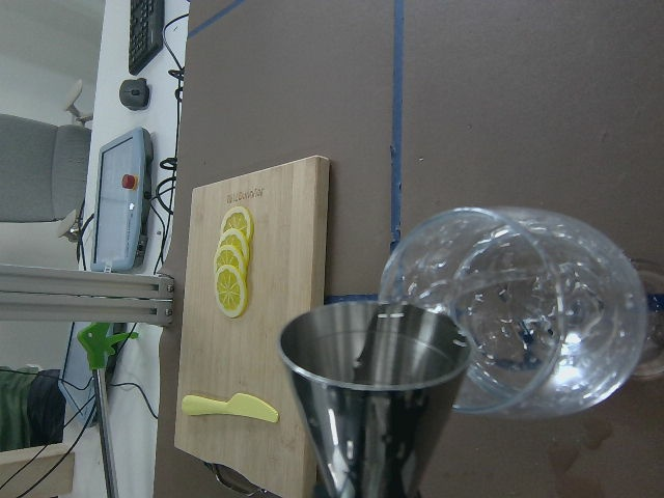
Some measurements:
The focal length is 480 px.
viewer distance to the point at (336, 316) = 0.173 m.
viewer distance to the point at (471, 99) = 0.379 m.
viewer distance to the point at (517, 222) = 0.148 m.
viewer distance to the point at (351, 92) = 0.474 m.
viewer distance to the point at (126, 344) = 1.004 m.
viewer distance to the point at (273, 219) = 0.511 m.
